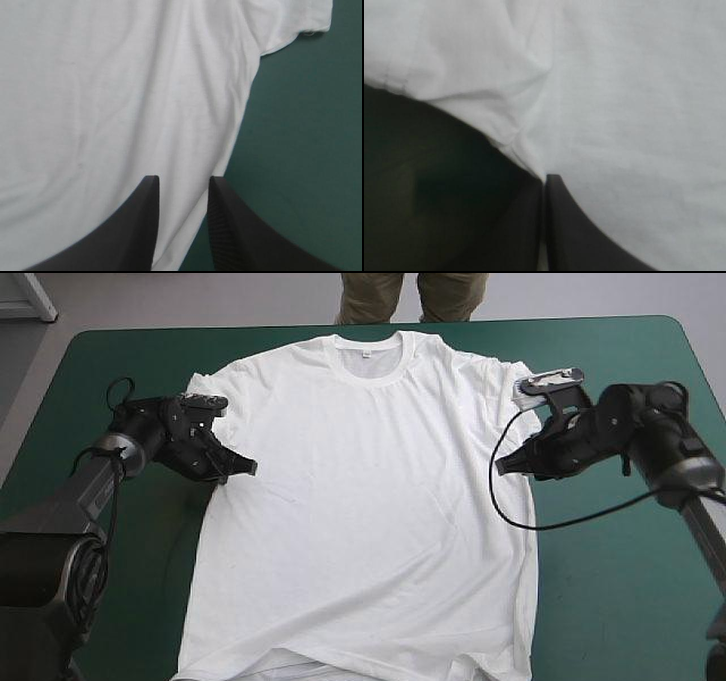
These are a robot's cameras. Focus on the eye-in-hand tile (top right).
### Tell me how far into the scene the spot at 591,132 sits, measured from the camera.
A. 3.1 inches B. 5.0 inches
B

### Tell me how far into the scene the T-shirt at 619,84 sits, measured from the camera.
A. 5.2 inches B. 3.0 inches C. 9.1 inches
A

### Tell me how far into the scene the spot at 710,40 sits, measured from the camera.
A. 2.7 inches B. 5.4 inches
B

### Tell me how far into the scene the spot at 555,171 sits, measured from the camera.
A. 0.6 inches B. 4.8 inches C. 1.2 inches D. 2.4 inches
B

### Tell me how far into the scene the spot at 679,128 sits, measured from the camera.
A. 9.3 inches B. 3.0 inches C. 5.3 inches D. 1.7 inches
C

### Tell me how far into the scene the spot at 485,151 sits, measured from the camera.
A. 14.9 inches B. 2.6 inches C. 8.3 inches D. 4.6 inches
D

